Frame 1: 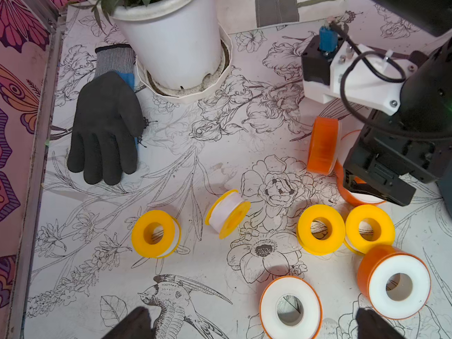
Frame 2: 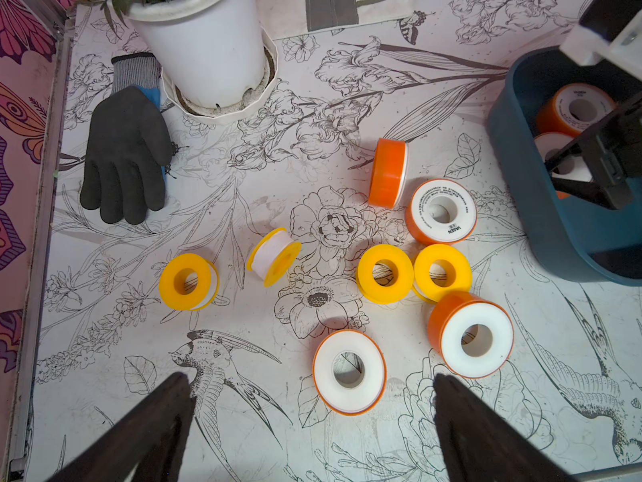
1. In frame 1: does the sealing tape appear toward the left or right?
right
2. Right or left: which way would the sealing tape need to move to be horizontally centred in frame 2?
right
